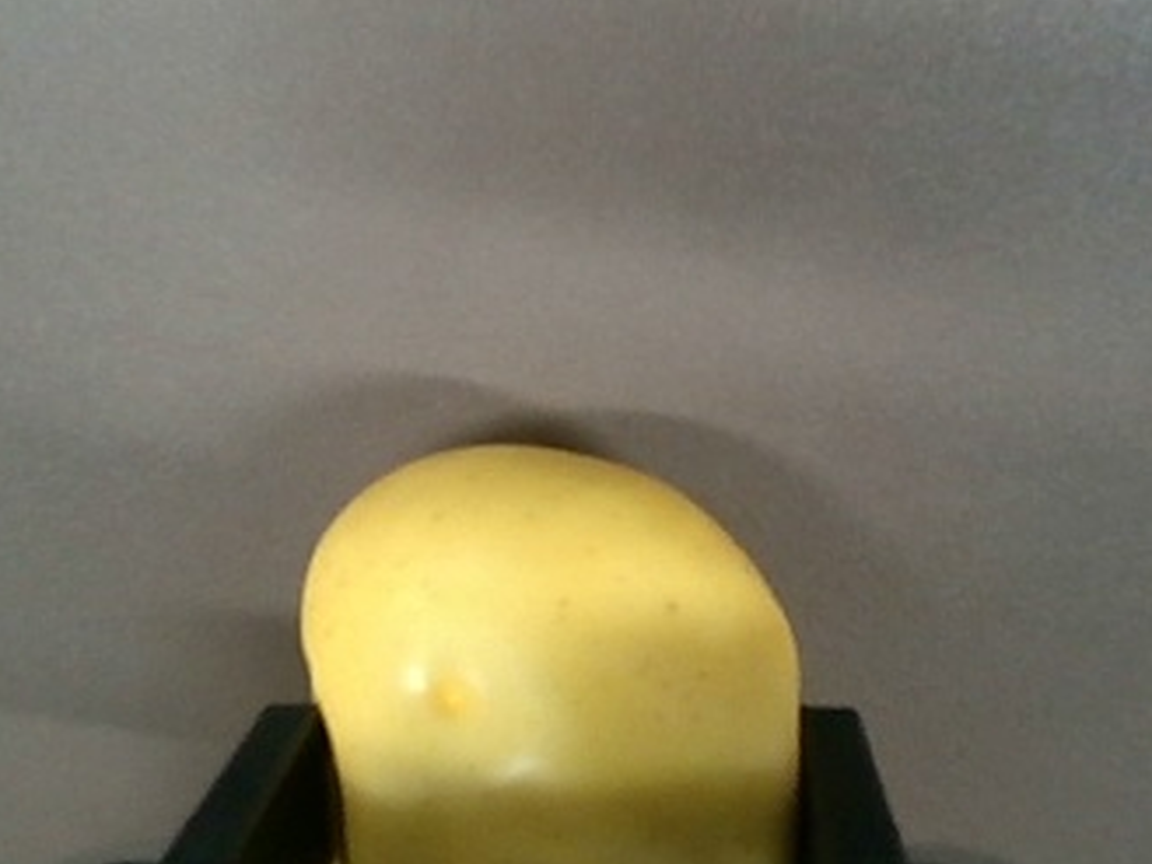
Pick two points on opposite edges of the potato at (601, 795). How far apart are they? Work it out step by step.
Real size ~ 4.8 cm
Edge pixels: (336, 804), (798, 789)
Size in pixels = sqrt((798 - 336)**2 + (804 - 789)**2) = 462 px
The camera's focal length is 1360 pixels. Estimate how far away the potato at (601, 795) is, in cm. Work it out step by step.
Distance from the camera = focal length * real size / size in pixels = 1360 * 4.8 / 462 = 14.1 cm
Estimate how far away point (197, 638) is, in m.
0.160
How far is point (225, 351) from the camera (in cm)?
14.8
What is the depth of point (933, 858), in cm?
17.3
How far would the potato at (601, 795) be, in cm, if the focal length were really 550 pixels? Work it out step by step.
Distance from the camera = focal length * real size / size in pixels = 550 * 4.8 / 462 = 5.7 cm
